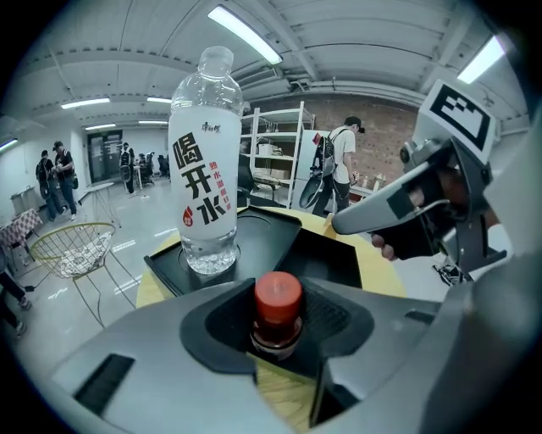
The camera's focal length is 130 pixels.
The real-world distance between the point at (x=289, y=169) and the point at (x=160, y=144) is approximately 5.57 meters.
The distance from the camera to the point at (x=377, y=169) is 1.86 meters.
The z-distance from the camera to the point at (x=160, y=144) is 3.93 meters.
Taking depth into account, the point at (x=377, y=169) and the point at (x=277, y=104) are 2.58 meters apart.
